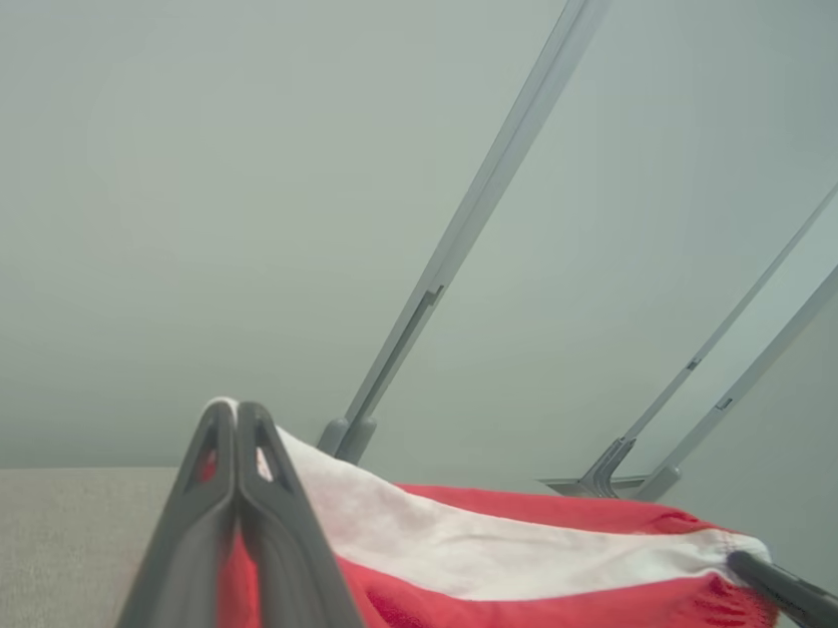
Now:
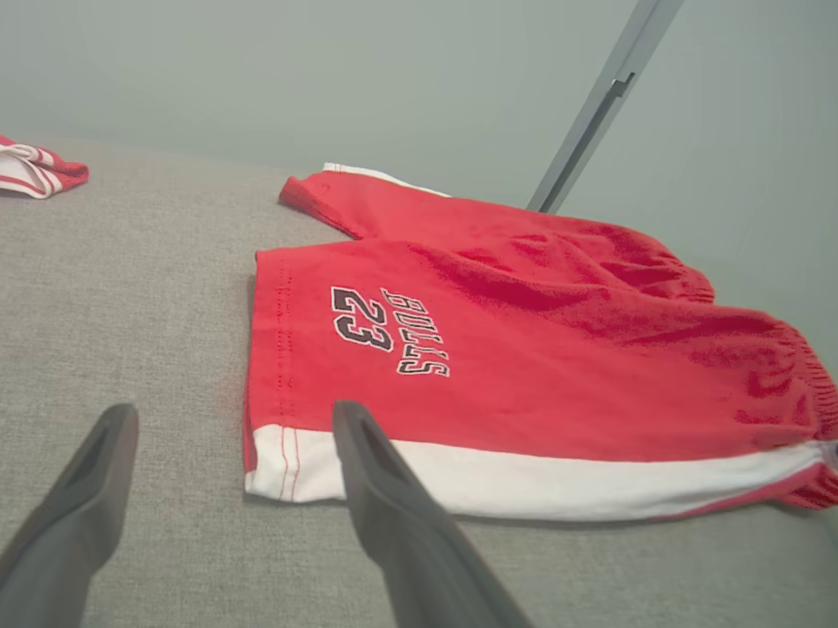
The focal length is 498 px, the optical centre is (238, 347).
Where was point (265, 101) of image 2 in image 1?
[60, 321]
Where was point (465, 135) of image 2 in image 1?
[293, 345]
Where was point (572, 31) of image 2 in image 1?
[392, 253]
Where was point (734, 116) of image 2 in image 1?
[522, 316]
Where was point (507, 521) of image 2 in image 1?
out of view
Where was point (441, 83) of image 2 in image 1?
[267, 300]
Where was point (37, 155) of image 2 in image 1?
out of view
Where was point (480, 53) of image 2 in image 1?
[306, 272]
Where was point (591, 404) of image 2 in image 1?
out of view
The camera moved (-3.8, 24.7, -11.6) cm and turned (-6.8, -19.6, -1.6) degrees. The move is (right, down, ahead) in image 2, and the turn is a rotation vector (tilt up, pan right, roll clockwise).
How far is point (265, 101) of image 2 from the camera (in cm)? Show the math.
Same point in image 1: (60, 321)
Lens distortion: small
With the camera's turn undone = (60, 321) rotated by (6.8, 19.6, 1.6) degrees = (238, 261)
Shift in y = 261 - 101 = 160 px
Pixels from centre = 261 - 347 = -86 px
Depth = (focal length * move down - pixels from centre * move ahead) / shift = (498 * 24.7 - (-86) * (-11.6)) / 160 = (12300.6 - 997.6) / 160 = 11303 / 160 = 70.6 cm
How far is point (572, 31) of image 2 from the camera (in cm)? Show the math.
Same point in image 1: (392, 253)
Lens distortion: too large to triangulate
Estimated depth ~ 66.8 cm
